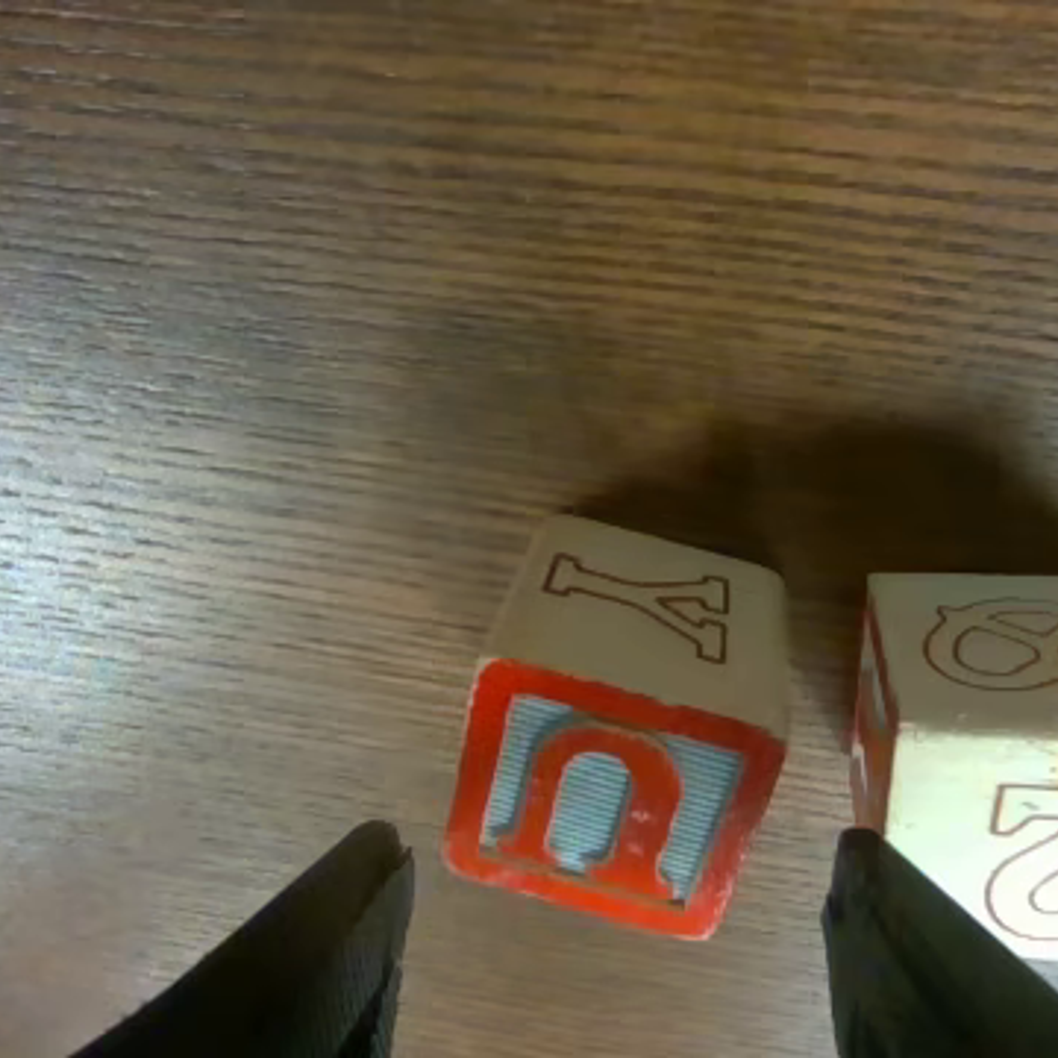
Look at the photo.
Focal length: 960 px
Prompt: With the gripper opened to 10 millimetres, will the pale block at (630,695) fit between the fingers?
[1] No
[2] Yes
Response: [1] No

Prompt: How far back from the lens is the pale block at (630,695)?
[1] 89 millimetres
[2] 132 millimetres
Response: [1] 89 millimetres

